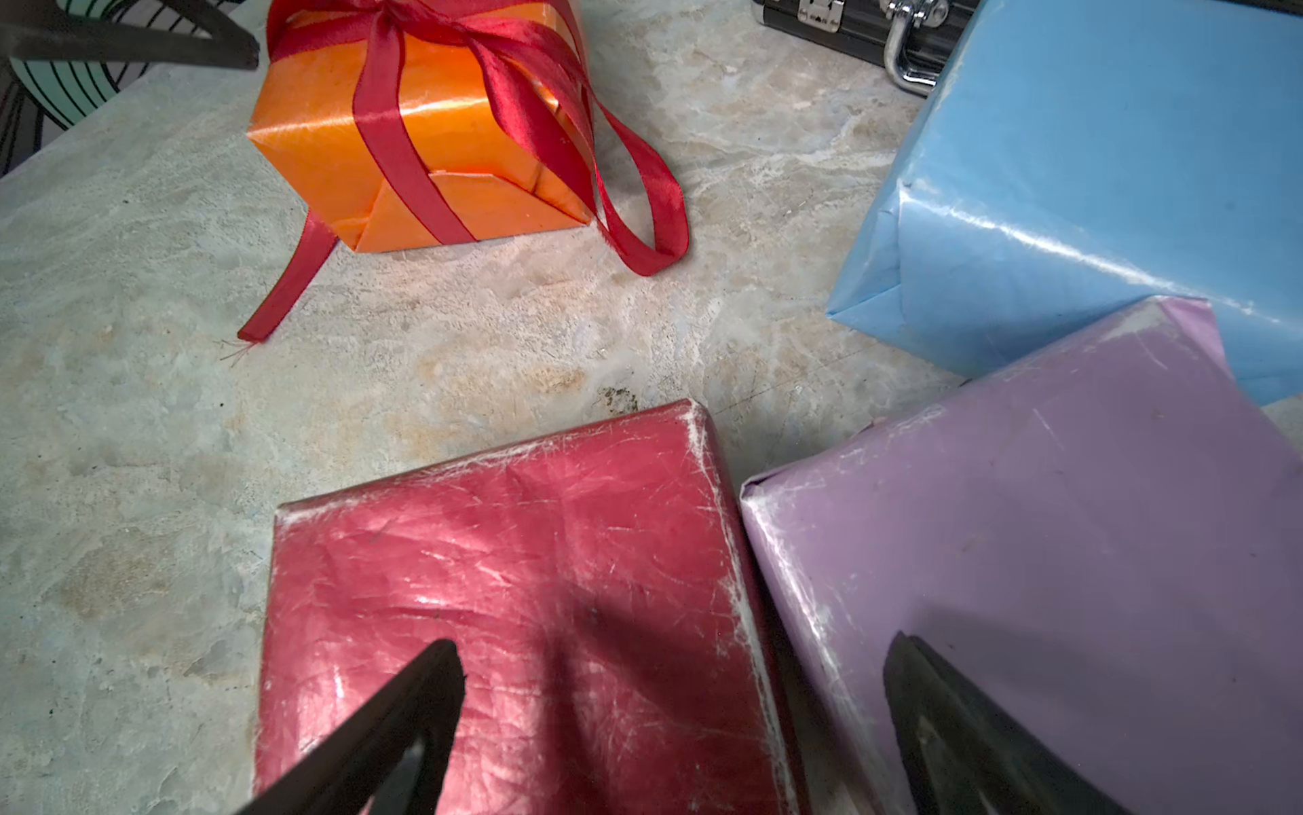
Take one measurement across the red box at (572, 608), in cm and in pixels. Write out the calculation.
True size: about 13.3 cm
Edge pixels: (269, 608), (759, 608)
Size in the image = 759 - 269 = 490 px
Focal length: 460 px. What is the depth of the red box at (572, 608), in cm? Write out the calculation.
Distance from the camera = focal length * true size / size in the image = 460 * 13.3 / 490 = 12.5 cm
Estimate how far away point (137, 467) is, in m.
0.23
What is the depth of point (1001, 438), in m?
0.12
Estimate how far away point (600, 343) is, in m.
0.23
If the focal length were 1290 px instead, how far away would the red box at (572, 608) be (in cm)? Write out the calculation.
Distance from the camera = focal length * true size / size in the image = 1290 * 13.3 / 490 = 35.0 cm
